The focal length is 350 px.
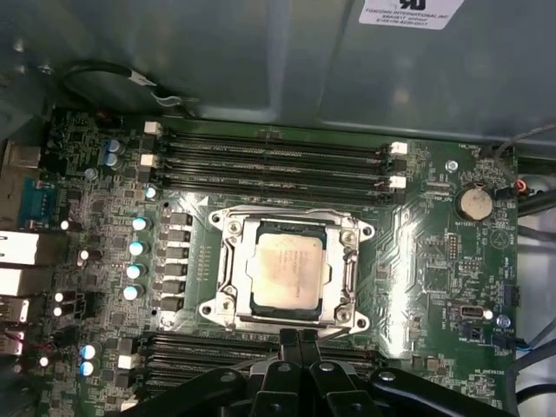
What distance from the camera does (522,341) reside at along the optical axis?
0.19 meters

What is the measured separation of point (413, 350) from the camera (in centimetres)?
20.7

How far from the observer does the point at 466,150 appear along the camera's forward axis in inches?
8.70

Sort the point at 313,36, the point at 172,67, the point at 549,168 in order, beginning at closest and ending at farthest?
the point at 313,36 → the point at 172,67 → the point at 549,168

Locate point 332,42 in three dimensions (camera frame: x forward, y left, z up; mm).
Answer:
(134, -22, 66)

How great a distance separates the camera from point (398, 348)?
20.7 cm

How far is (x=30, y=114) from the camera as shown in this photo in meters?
0.17

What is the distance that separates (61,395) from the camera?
202 millimetres

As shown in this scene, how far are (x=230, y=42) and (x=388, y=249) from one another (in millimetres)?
147

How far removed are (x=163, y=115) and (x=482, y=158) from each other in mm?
207

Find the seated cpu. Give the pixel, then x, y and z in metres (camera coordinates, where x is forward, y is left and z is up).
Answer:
(287, 268), at (0.204, -0.007, -0.033)

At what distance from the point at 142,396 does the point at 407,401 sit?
0.15m

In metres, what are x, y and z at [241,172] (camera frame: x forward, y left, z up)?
(0.215, 0.022, 0.025)

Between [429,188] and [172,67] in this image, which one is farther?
[429,188]

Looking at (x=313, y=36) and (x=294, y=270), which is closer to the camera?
(x=313, y=36)

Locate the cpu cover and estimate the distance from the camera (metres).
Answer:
[351,260], 0.207 metres

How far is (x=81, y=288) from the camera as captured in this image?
20.9 centimetres

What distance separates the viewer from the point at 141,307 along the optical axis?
0.21m

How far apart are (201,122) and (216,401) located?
0.17 metres
